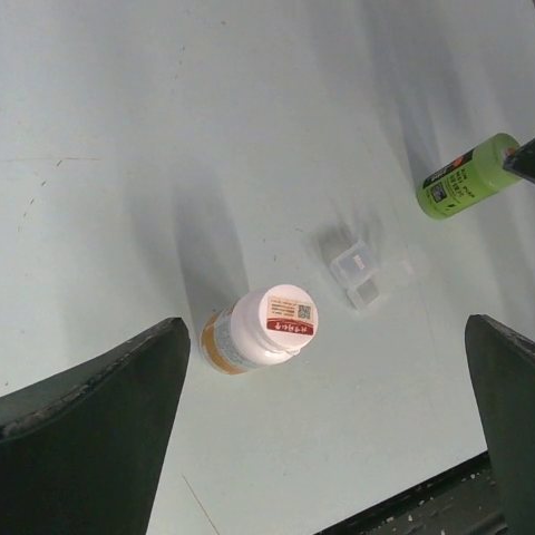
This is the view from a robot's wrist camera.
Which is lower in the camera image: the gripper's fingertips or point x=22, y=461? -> point x=22, y=461
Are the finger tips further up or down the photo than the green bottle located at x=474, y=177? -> down
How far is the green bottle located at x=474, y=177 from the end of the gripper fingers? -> approx. 0.354 meters
